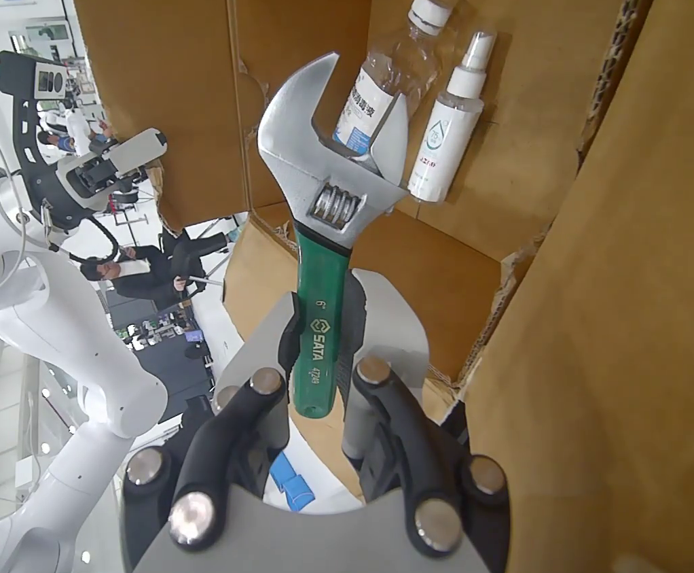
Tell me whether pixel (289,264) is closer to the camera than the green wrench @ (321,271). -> No.
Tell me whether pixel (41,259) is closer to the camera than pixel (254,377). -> No.
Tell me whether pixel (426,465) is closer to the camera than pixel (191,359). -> Yes.
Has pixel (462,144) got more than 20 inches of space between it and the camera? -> No.
